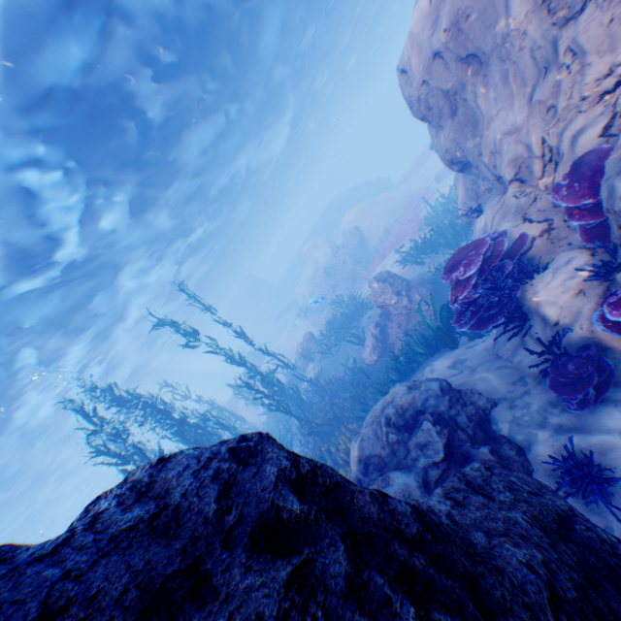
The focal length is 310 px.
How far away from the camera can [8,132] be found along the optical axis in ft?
26.6

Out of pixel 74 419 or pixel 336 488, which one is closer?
pixel 336 488

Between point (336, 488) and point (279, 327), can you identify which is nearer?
point (336, 488)

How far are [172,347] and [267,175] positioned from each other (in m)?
24.9

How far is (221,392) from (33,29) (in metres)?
50.4

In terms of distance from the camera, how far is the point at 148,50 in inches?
406

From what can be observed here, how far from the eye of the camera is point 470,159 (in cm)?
734

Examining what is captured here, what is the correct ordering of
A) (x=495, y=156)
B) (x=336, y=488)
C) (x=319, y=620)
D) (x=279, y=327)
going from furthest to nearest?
(x=279, y=327) → (x=495, y=156) → (x=336, y=488) → (x=319, y=620)

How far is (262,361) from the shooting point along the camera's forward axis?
2886 cm

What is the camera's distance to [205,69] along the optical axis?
43.6ft

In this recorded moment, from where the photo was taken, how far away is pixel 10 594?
1.09 metres

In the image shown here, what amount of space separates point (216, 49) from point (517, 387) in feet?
54.2

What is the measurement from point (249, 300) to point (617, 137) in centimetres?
4564

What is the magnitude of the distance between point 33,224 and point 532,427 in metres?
14.5

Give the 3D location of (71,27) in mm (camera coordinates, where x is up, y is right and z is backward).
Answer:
(7206, -6093, -7910)

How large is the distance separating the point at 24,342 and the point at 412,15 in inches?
721

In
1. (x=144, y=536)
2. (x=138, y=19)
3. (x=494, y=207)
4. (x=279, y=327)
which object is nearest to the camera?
(x=144, y=536)

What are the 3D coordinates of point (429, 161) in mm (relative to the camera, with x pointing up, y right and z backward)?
(13858, 11060, -28891)

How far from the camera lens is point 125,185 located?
1338 centimetres

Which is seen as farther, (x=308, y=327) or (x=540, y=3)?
(x=308, y=327)

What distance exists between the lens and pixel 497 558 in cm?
164

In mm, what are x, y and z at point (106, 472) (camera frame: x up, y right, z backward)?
(-28568, -36118, -54906)

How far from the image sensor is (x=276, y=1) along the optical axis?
14.8m
